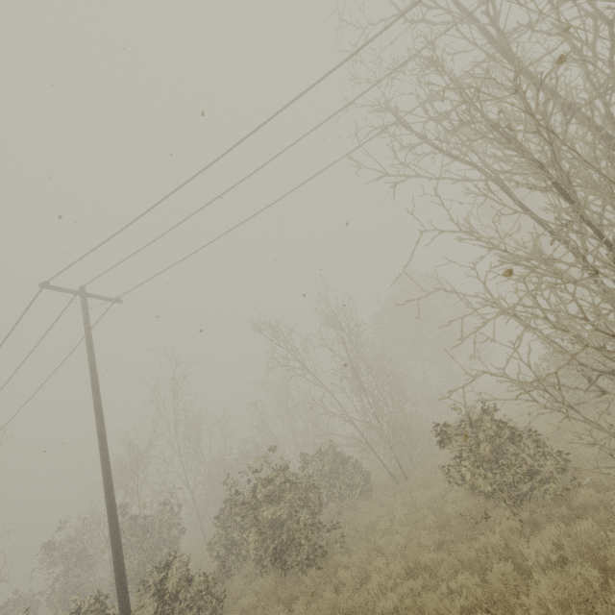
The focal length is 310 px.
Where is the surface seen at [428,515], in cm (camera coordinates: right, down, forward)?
(381, 656, 970)

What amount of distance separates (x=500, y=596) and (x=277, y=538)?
6823 millimetres

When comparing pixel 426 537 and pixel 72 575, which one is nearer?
pixel 426 537

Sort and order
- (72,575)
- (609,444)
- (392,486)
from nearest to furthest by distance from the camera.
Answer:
1. (609,444)
2. (392,486)
3. (72,575)

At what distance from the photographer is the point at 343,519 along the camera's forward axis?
1338 cm

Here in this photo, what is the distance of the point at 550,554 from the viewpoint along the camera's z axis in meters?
5.58

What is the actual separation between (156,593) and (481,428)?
982cm

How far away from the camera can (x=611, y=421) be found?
385 inches

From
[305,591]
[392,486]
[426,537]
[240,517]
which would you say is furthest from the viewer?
[392,486]

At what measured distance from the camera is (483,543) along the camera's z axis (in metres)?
6.62

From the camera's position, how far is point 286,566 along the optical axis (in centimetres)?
957

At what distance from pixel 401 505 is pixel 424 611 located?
5768mm

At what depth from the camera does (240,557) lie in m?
12.8

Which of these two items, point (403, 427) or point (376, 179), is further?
point (403, 427)

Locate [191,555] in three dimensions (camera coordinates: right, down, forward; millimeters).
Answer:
(-6578, 14111, 17469)

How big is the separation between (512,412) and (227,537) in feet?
54.2

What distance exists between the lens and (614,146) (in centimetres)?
509

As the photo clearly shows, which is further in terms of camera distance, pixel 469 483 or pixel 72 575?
pixel 72 575

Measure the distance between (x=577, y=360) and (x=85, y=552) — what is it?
26.3 m

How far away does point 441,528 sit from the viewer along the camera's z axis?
8430 millimetres

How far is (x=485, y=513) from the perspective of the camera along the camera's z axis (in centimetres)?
759

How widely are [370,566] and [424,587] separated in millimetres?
1676

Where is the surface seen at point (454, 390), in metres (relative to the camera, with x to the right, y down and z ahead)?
(2.27, 1.29, 4.76)
